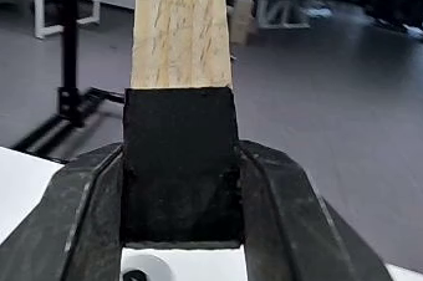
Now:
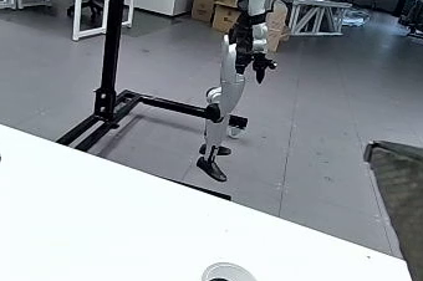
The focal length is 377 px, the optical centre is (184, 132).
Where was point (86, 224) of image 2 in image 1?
out of view
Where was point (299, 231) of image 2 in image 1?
hidden
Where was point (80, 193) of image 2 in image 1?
out of view
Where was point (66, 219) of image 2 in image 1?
out of view
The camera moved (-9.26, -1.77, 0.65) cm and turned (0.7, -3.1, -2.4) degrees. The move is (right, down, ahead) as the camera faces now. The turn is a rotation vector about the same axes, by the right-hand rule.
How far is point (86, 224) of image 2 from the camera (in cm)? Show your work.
Match in image 1: out of view, so can't triangulate
Estimated depth ≈ 40.6 cm
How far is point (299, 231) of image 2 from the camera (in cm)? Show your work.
Match in image 1: hidden, so can't triangulate
Estimated depth ≈ 45.5 cm
